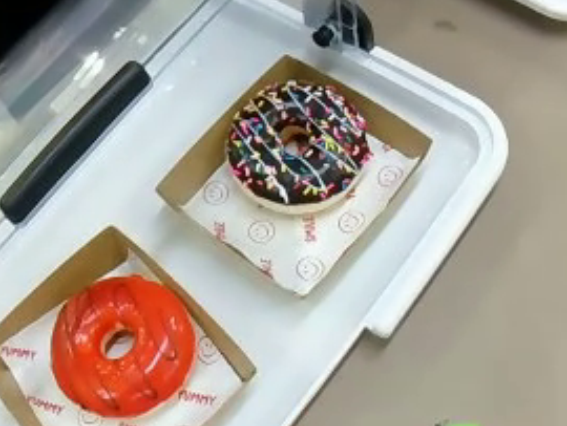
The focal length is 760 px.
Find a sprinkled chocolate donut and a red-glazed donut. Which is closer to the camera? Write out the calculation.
Sprinkled chocolate donut: pixel (299, 150), depth ~ 51.9 cm
Red-glazed donut: pixel (135, 309), depth ~ 46.4 cm
Compare the depths: 46.4 < 51.9
Closer to the camera: red-glazed donut
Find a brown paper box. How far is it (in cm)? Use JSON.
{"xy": [112, 246], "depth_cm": 49.9}
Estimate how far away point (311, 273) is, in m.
0.48
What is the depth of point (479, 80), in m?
0.54
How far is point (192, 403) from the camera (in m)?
0.47
